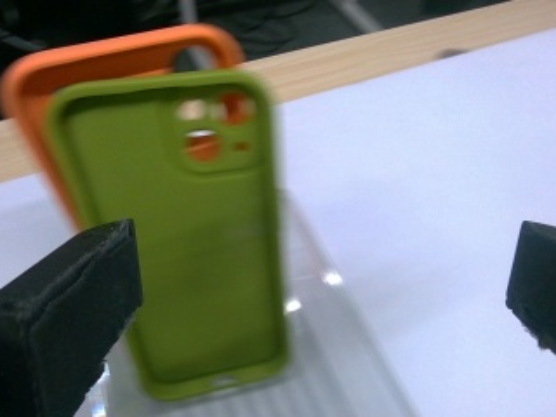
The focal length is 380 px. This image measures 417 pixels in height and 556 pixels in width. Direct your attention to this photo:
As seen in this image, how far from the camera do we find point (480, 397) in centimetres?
19.6

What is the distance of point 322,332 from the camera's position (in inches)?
8.40

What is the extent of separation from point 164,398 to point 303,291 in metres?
0.09

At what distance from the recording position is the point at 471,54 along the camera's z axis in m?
0.38

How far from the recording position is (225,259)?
15.7 cm

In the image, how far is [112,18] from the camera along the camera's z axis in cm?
119.3

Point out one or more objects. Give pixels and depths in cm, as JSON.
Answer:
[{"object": "orange case", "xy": [108, 59], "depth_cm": 11.7}, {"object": "green phone case", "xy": [174, 235], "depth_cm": 14.8}]

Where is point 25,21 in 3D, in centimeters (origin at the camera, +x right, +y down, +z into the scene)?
(-85.2, -63.1, 128.2)

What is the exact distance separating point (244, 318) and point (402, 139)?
0.670 ft

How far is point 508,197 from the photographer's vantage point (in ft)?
0.90

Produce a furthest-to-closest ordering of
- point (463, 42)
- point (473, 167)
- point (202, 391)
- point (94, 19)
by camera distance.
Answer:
point (94, 19)
point (463, 42)
point (473, 167)
point (202, 391)

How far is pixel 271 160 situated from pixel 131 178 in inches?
1.97

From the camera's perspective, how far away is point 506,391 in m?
0.20

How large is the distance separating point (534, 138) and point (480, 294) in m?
0.17

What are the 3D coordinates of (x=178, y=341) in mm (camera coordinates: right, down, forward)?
(-47, 62, 178)

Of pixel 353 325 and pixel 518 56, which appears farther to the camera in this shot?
pixel 518 56

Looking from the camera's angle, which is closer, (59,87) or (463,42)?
(59,87)

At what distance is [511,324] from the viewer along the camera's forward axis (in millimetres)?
219
